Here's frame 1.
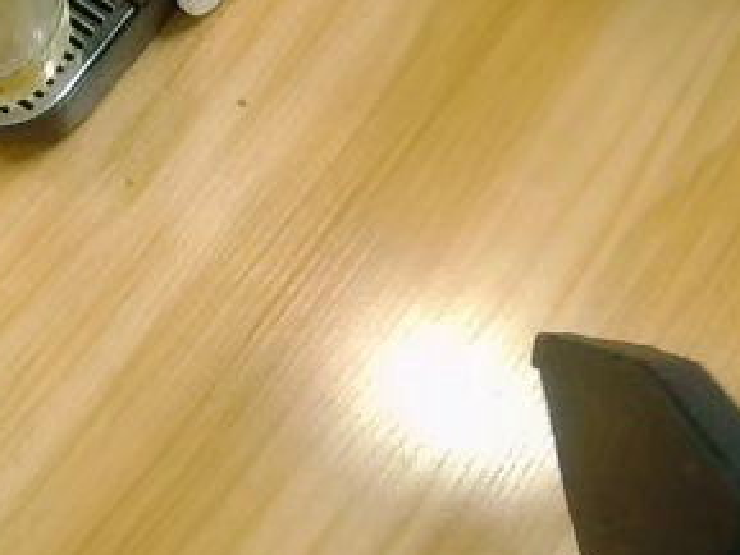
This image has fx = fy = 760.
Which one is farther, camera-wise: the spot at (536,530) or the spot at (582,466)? The spot at (536,530), by depth.
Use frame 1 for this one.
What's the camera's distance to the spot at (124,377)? Roughly 10.6 inches from the viewpoint.
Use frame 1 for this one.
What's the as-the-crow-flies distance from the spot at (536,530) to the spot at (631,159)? Just about 6.2 inches.
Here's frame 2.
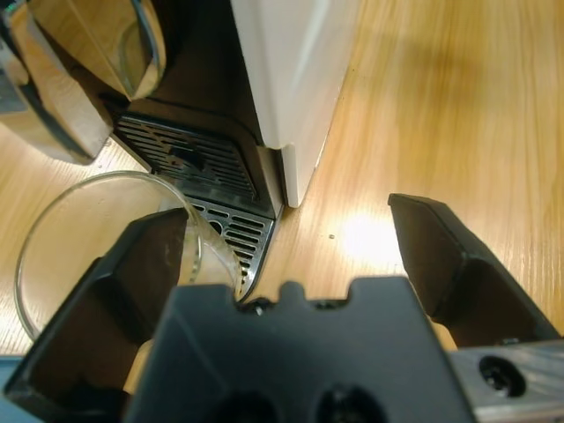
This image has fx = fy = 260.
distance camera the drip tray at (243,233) Its depth is about 7.3 inches.
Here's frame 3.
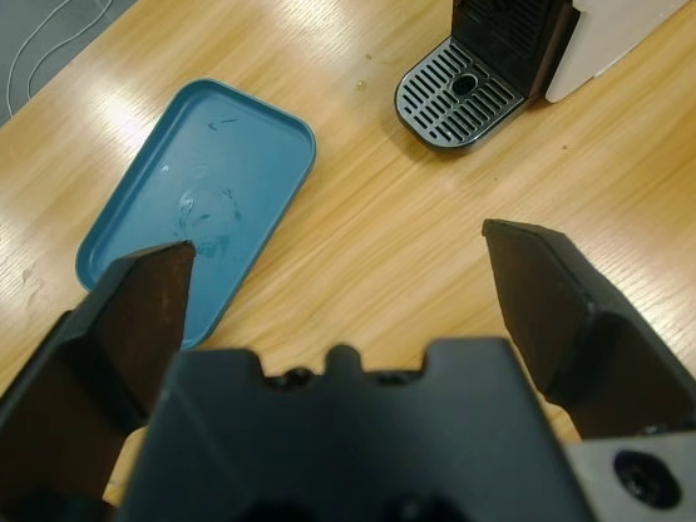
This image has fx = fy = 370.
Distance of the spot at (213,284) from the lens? Maybe 13.3 inches.
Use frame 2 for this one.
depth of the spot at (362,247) It's roughly 8.1 inches from the lens.
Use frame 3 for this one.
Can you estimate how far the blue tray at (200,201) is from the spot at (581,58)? Just about 12.9 inches.
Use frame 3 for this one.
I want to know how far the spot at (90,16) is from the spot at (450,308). It comes to 80.2 inches.
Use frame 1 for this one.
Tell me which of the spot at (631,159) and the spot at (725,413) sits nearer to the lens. The closer one is the spot at (725,413).
